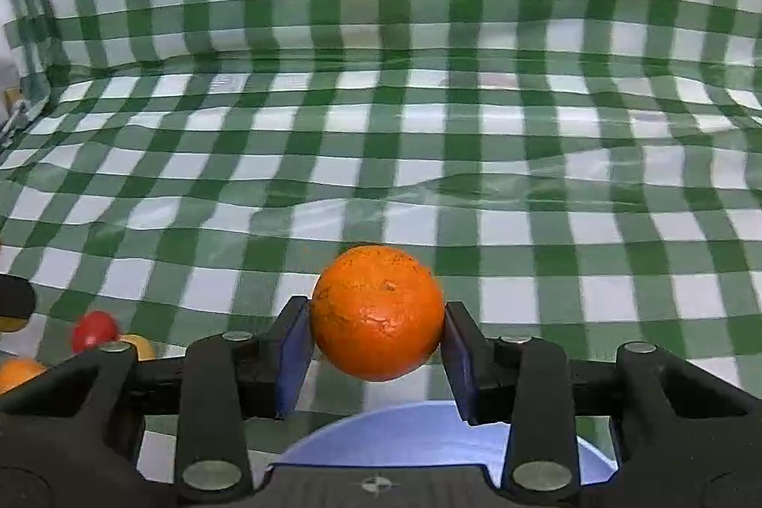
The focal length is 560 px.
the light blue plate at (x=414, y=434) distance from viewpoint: 250 mm
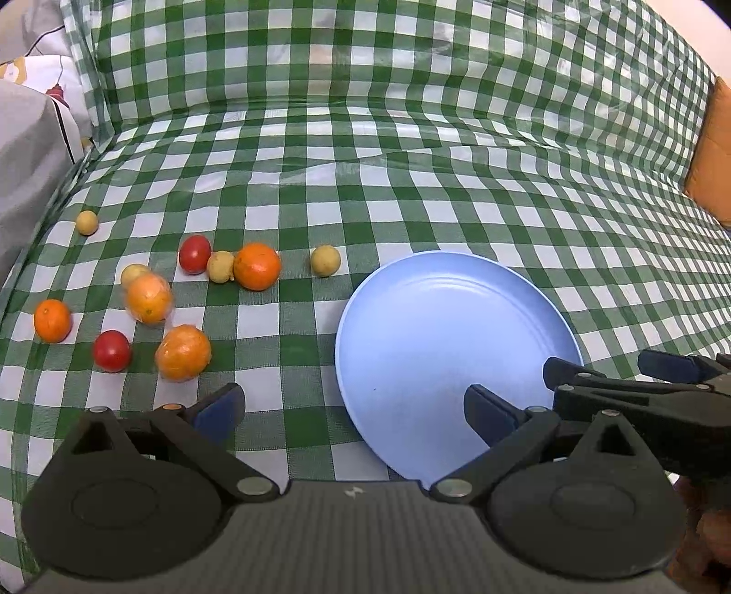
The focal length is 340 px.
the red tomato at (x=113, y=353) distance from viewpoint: 200 mm
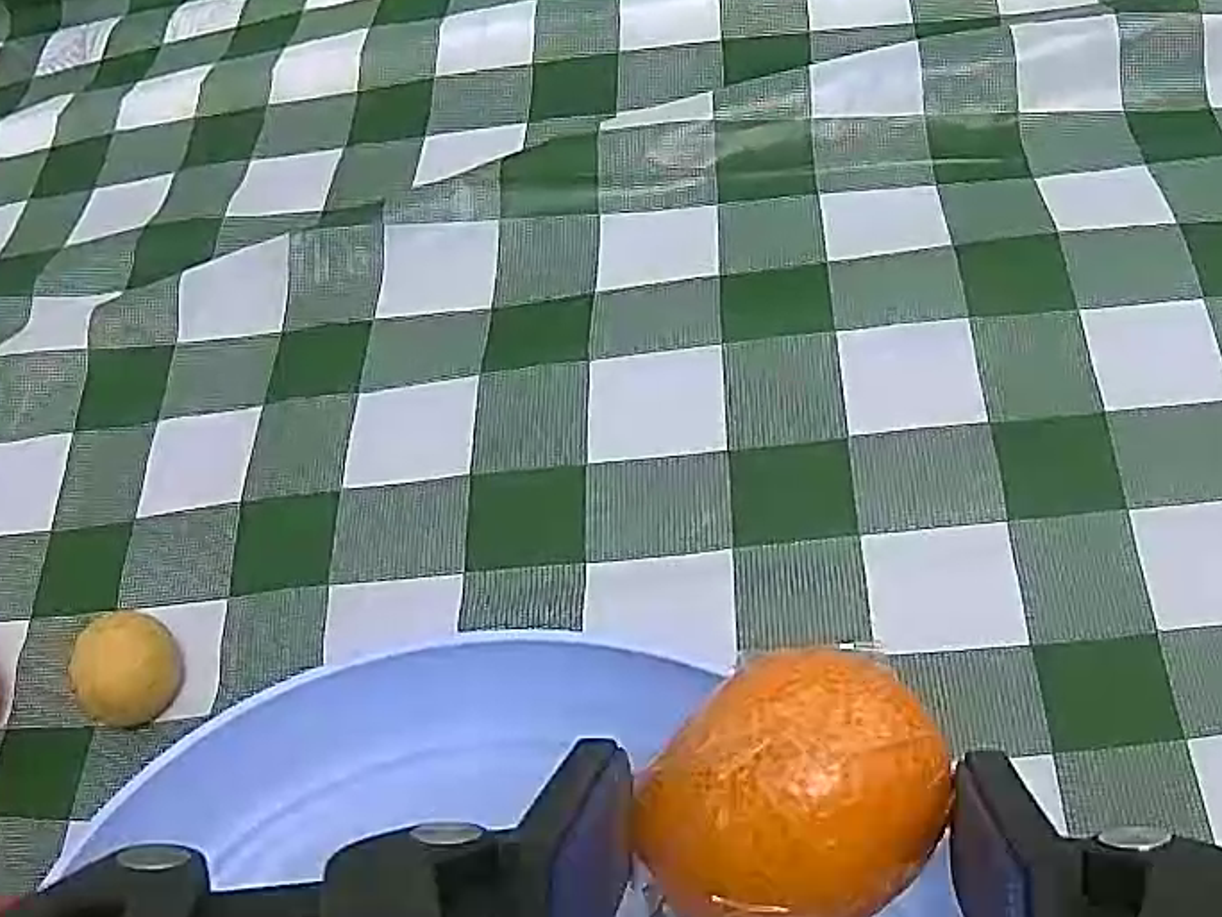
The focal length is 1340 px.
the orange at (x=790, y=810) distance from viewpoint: 131 mm
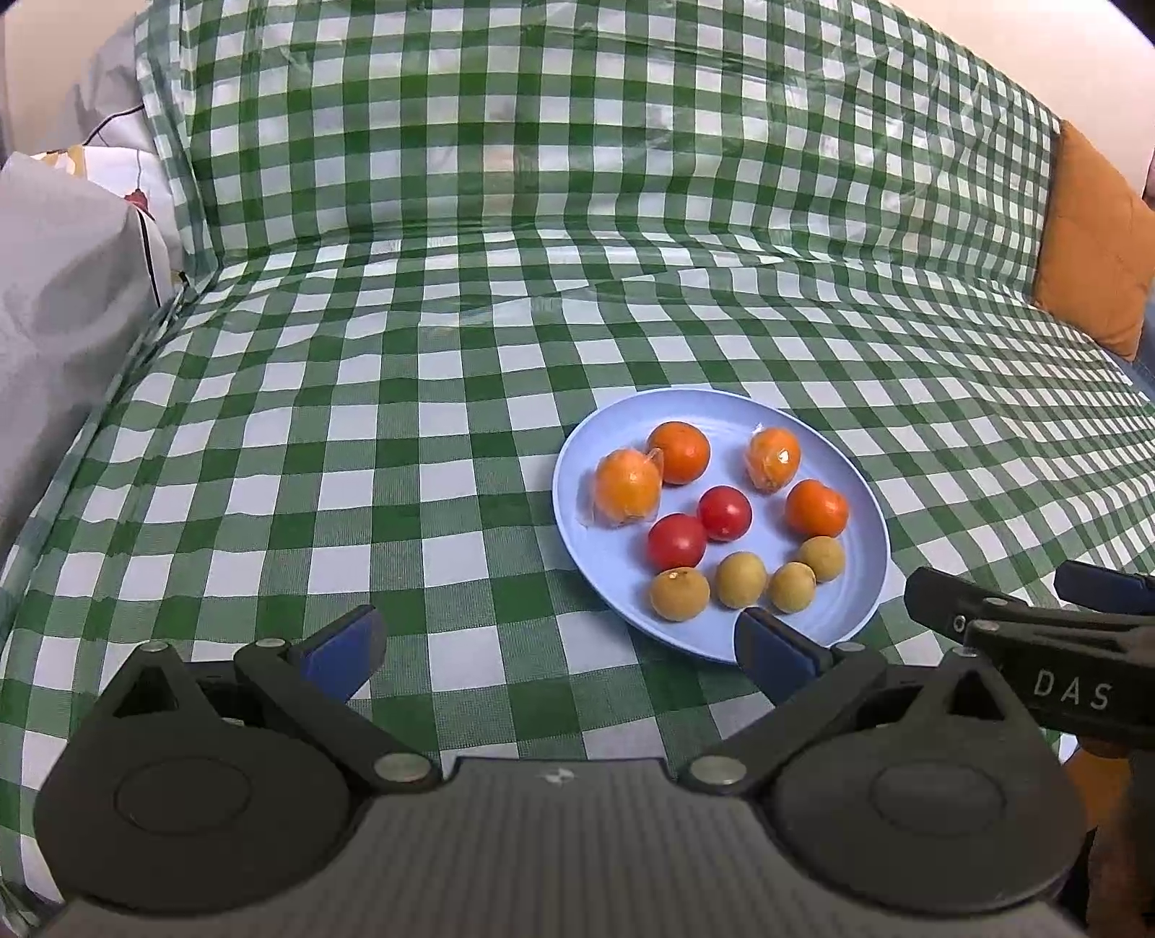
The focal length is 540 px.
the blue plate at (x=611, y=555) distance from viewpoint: 281 mm
